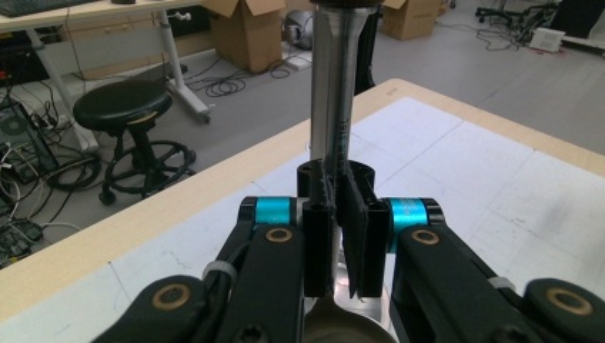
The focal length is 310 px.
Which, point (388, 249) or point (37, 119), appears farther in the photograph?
point (37, 119)

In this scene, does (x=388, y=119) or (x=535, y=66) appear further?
(x=535, y=66)

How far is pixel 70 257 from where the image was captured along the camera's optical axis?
1.150 feet

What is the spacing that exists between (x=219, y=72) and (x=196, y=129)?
2.544ft

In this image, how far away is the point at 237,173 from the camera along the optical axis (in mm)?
465

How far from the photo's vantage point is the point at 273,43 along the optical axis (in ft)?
7.366

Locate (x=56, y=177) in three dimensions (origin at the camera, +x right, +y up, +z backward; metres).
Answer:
(-1.124, -0.028, -1.402)

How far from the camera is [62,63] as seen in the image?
155.4cm

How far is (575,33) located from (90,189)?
3.833 metres

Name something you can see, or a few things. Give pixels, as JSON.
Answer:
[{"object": "shaft", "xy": [331, 107]}]

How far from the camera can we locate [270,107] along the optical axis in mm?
1914

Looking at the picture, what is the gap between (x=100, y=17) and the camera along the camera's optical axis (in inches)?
47.08

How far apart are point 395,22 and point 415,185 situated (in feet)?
9.296

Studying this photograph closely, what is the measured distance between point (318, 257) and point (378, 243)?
16 mm

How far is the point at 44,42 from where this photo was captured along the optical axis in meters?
1.507

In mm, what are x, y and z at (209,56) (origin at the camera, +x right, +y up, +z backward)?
(-775, 954, -2558)

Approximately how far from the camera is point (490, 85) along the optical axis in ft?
7.281

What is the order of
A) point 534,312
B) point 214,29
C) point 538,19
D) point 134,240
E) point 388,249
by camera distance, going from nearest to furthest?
point 534,312 < point 388,249 < point 134,240 < point 214,29 < point 538,19
